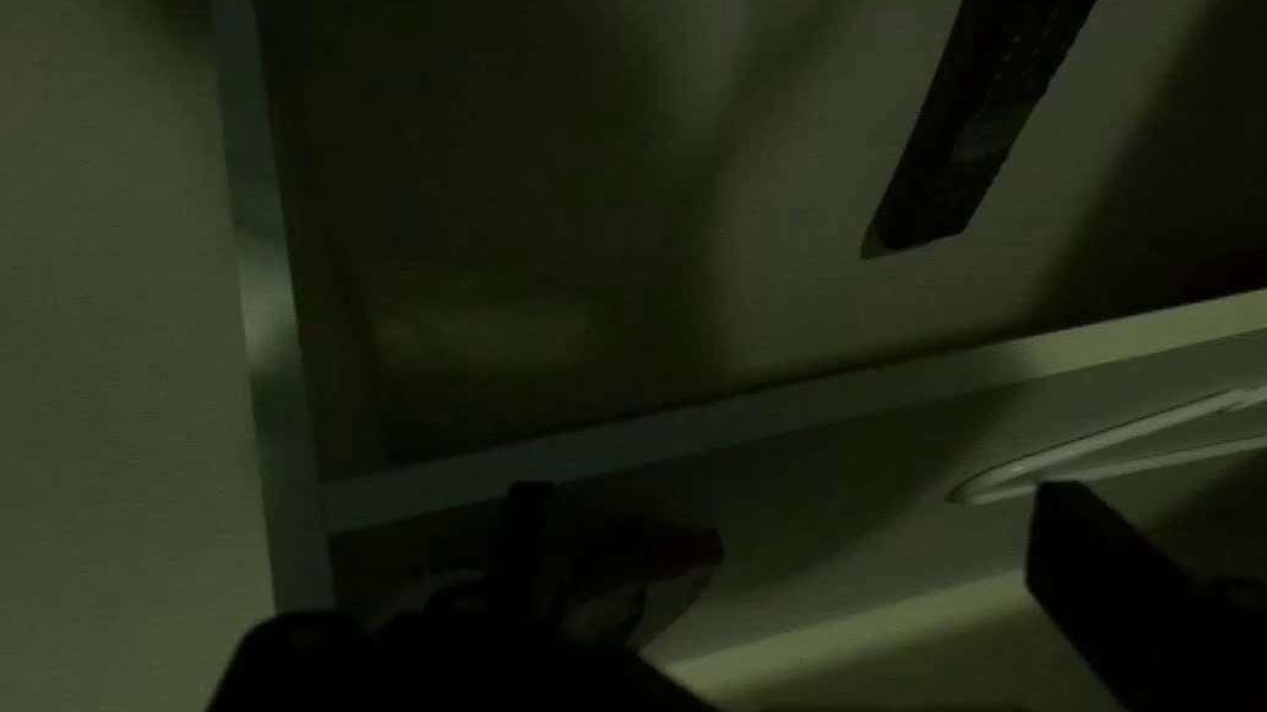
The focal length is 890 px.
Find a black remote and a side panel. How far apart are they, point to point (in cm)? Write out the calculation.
Black remote: at (976, 126), depth ≈ 41.2 cm
Side panel: at (266, 295), depth ≈ 23.6 cm
Gap in the image plane ≈ 27.5 cm
Depth gap = 41.2 - 23.6 = 17.6 cm
Straight-line distance = √(gap in the image plane² + depth gap²) = √(27.5² + 17.6²) = 32.6 cm
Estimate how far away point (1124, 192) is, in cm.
56.7
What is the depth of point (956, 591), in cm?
59.0
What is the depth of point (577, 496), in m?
0.228
